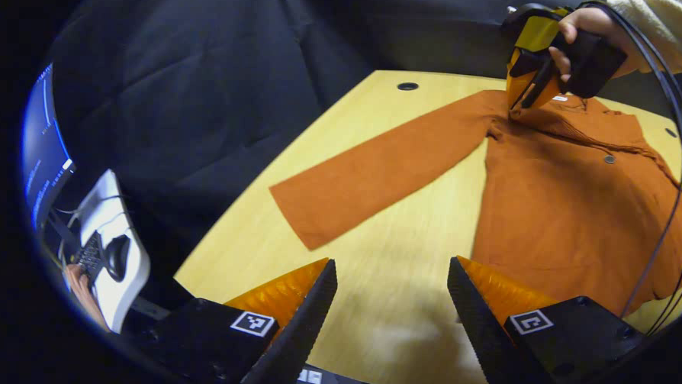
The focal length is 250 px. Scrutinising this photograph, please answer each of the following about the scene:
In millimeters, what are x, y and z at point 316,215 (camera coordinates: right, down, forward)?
(-31, 33, 296)

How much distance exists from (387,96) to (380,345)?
0.513m

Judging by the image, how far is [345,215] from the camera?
11.35 inches

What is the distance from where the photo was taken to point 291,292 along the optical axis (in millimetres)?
114

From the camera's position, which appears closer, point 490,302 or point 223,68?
point 490,302

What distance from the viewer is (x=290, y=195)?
0.330m

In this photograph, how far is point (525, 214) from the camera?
22.0cm

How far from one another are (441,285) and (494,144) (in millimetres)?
264

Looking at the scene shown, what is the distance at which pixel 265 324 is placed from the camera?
7.7 cm

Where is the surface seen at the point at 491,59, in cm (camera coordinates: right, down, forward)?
(35.8, -36.9, 43.2)

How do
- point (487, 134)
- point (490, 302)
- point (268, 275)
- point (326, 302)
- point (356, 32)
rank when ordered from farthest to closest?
point (356, 32) → point (487, 134) → point (268, 275) → point (326, 302) → point (490, 302)

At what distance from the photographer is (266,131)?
2.404 feet

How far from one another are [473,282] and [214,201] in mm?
854

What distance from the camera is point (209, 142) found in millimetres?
661

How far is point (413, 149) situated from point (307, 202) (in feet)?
0.588

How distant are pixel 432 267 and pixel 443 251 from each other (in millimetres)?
23

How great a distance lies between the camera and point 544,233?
0.195 metres

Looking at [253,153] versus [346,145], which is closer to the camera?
[346,145]

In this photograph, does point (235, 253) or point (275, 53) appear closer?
point (235, 253)

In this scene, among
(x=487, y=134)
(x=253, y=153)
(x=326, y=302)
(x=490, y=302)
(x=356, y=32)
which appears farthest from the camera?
(x=253, y=153)

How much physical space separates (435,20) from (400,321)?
65.6cm

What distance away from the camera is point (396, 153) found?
35.1 centimetres

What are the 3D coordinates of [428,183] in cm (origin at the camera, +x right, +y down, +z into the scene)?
(11.1, -1.1, 29.8)
